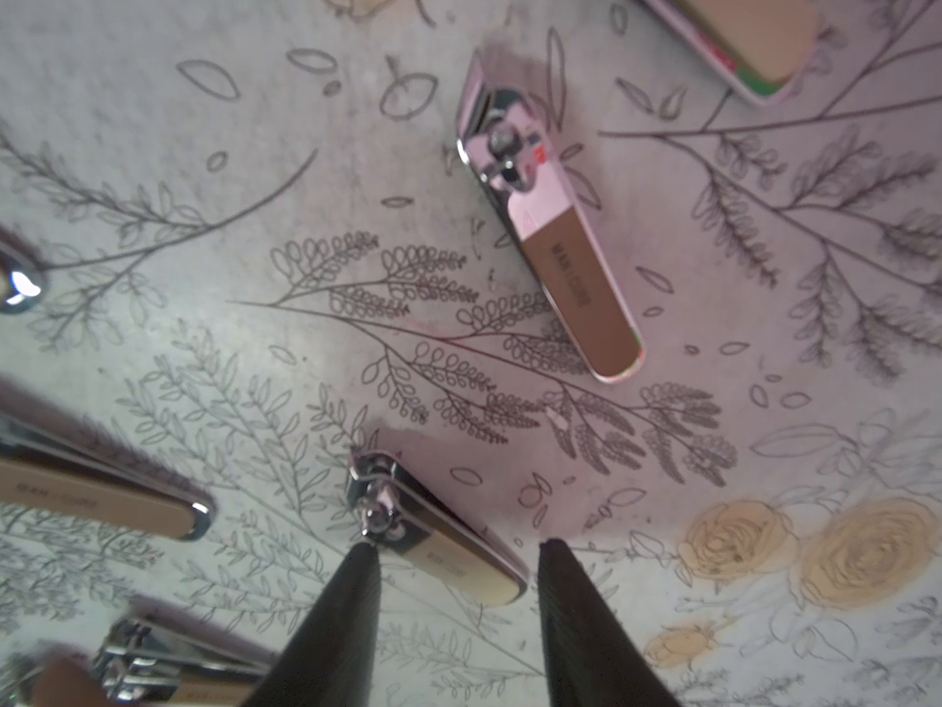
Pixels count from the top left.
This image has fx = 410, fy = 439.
the small clipper at [506, 151] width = 1.1 cm
true length of the small clipper at [506, 151] = 5.9 cm
